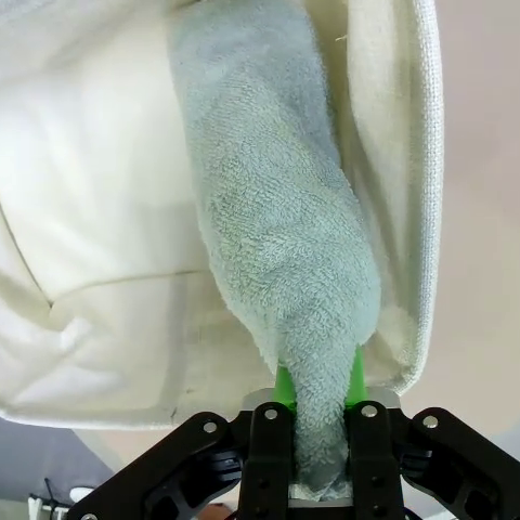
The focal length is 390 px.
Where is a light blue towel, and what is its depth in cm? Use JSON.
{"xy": [285, 235], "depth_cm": 14.5}
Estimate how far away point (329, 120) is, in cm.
18.0
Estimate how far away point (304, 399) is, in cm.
11.9
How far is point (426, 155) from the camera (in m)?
0.13
